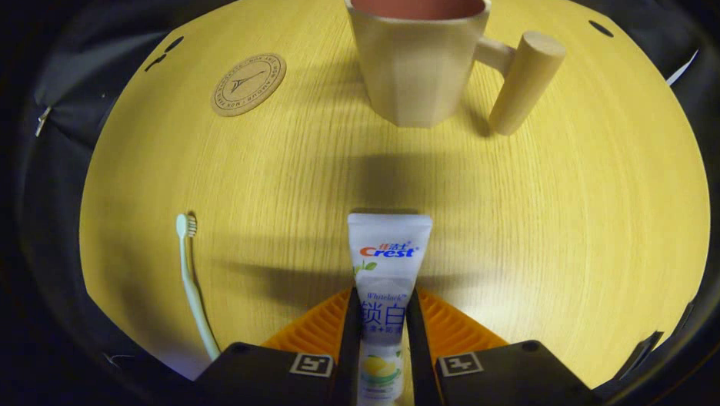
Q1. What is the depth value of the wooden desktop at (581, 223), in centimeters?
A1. That's 12.5 centimeters.

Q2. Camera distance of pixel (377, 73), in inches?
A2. About 4.8 inches from the camera.

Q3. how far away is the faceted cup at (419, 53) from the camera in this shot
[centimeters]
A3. I'd estimate 9.5 centimeters.

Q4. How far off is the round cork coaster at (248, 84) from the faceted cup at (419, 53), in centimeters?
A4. Best guess: 19.5 centimeters.

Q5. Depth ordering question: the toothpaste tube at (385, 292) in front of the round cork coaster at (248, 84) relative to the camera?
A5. Yep.

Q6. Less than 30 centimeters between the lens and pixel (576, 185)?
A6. Yep.

